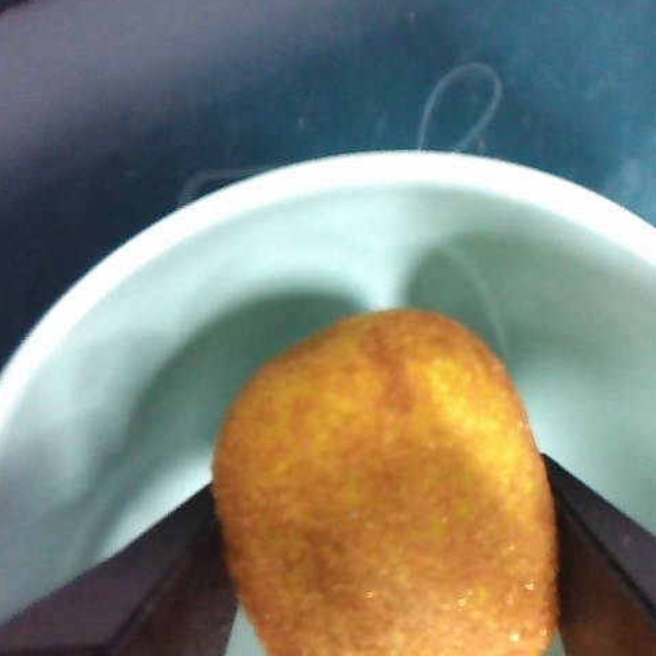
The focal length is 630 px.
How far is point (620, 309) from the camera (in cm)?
10.5
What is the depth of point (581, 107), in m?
0.143
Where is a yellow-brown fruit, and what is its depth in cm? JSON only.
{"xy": [387, 477], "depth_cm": 8.4}
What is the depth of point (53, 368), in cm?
8.6
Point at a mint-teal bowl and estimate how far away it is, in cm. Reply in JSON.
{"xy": [358, 176], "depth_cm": 8.3}
